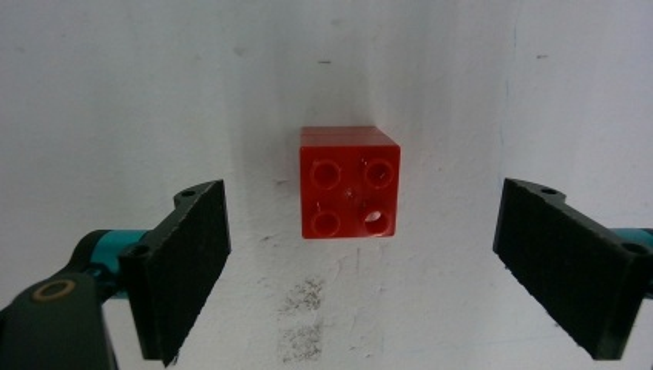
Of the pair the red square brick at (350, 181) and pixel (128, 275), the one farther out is the red square brick at (350, 181).
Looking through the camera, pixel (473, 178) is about 0.147 m away.
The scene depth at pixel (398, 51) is 0.129 m.
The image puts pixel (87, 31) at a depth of 0.120 m.
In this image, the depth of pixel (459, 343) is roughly 0.176 m.
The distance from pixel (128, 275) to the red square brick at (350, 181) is 0.064 m.
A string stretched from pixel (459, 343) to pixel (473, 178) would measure 0.092 m.
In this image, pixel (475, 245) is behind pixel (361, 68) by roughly 0.028 m.
